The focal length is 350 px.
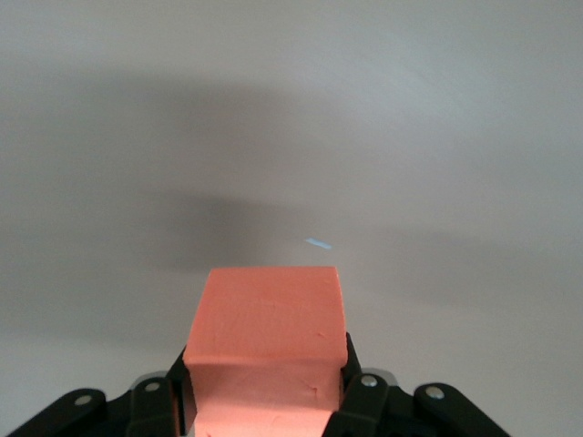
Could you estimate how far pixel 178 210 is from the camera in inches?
12.33

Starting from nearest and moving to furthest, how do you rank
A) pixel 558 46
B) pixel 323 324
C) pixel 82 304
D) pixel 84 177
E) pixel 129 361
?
pixel 323 324 → pixel 558 46 → pixel 84 177 → pixel 82 304 → pixel 129 361

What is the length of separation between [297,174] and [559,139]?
0.711ft

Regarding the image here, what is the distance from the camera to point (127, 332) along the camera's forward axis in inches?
14.13

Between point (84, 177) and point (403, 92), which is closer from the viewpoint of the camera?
point (403, 92)

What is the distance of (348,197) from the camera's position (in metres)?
0.31

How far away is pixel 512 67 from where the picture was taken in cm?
26.8

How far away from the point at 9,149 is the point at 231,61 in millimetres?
206

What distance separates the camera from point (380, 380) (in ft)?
0.37

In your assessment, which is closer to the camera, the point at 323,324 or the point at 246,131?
the point at 323,324

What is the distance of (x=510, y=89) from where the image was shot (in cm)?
27.3

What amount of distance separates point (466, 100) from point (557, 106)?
0.239 ft

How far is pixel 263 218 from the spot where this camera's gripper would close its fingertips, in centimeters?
16.3

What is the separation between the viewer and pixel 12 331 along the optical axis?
361 millimetres

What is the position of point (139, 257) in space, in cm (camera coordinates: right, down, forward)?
(-14.5, 3.5, 33.0)

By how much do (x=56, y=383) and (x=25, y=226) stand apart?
18.6 cm

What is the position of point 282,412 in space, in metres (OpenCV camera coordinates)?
(-0.004, 0.075, 0.137)

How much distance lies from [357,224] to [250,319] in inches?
7.41

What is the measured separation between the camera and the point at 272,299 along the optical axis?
15.6cm

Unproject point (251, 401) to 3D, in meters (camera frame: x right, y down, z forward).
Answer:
(-0.016, 0.070, 0.135)

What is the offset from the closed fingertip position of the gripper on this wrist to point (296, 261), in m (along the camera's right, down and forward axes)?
(0.013, -0.021, 0.164)

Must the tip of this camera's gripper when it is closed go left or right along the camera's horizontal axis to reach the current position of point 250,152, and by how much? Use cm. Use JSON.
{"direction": "left", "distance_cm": 2.6}

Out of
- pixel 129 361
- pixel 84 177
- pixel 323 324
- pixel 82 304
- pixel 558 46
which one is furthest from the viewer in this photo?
pixel 129 361

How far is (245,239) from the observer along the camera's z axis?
32.1cm

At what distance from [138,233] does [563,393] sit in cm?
46.8

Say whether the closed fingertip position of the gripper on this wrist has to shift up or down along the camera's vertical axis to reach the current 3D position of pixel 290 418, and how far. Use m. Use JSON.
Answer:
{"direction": "down", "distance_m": 0.018}
